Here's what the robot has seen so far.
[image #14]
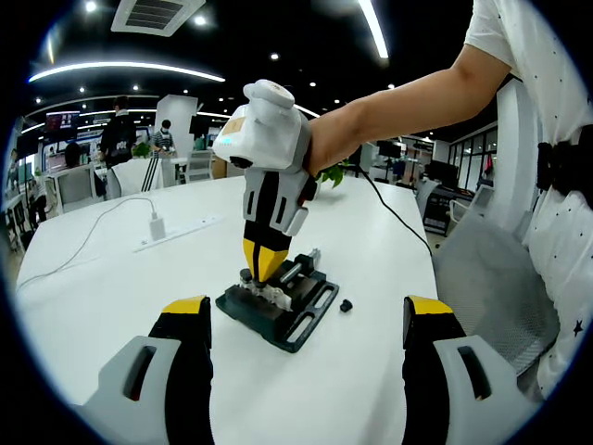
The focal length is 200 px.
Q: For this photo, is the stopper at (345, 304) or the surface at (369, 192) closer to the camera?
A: the stopper at (345, 304)
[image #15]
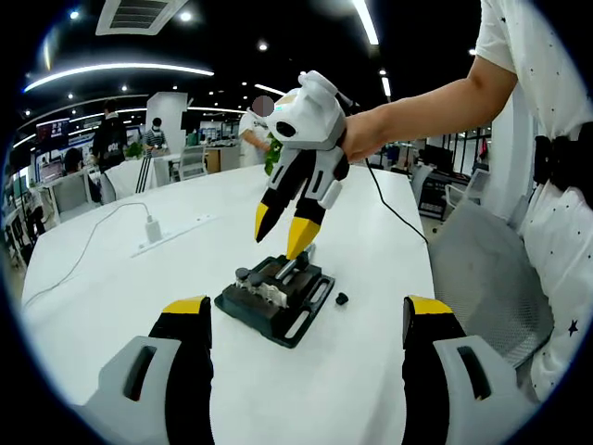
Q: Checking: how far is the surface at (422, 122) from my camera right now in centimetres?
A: 19.4cm
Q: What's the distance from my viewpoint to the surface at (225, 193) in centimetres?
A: 78.9cm
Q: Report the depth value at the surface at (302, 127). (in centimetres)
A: 18.4cm
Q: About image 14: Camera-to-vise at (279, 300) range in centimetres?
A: 21.9cm
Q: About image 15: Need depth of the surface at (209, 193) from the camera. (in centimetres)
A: 78.1cm
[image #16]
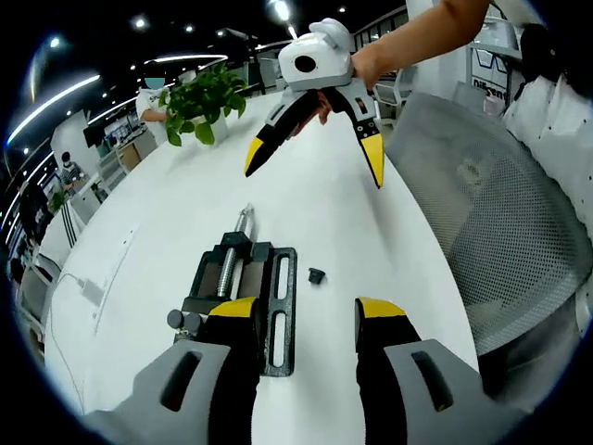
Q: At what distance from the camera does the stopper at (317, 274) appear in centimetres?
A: 19.9cm
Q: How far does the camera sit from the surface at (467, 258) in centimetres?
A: 17.8cm
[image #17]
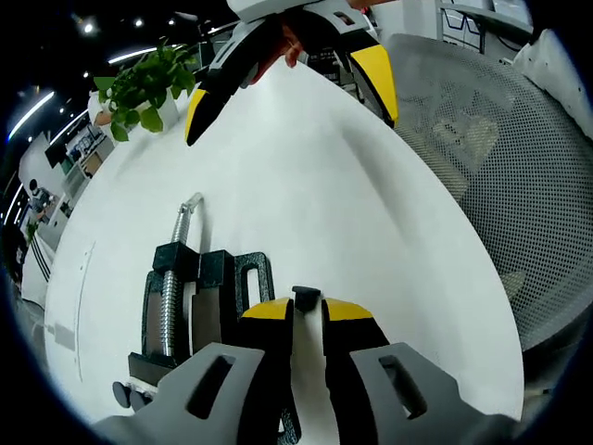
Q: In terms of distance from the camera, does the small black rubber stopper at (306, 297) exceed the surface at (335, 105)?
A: no
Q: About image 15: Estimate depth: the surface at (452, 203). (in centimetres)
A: 194.5cm
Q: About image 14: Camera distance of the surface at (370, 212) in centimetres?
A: 79.6cm
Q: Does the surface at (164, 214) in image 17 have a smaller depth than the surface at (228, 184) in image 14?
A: yes
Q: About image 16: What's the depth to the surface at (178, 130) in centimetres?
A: 52.1cm
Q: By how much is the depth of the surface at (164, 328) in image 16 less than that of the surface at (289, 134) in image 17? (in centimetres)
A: 9.5cm
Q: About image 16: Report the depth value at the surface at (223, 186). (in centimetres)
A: 39.3cm
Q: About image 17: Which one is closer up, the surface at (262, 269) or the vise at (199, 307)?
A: the vise at (199, 307)
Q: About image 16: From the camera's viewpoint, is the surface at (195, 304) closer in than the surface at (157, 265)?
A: yes
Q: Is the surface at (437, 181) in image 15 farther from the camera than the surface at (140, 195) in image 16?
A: yes
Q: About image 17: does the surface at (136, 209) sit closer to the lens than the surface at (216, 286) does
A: no
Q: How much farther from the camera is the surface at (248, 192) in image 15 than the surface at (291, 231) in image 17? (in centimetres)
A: 64.9cm
